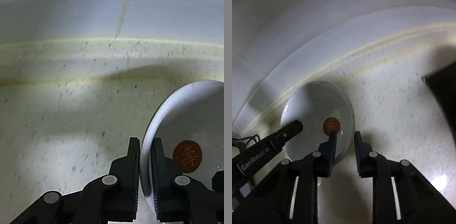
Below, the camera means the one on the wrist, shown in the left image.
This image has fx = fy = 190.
Input: Is the countertop @ (24, 143) more than 30 centimeters from where the picture was taken?
Output: Nope.
Input: How far away does the spot at (221, 73) sit from the point where this was shot?
Output: Around 16.2 centimeters.
Input: Could you estimate how far the white bowl @ (220, 128) is from the camera?
Output: Around 12.5 centimeters.
Input: dist the spot at (6, 190) to the countertop @ (24, 143)?
Output: Around 3.8 centimeters.
Input: Estimate how far the spot at (71, 191) lies from the white bowl @ (220, 128) in the physical scene.
Output: Around 11.6 centimeters.
Input: Give me the range from the camera to the spot at (87, 121).
Output: Around 13.4 centimeters.
Input: Does the gap between the lens and the spot at (23, 154) exceed 30 centimeters?
Output: Nope.
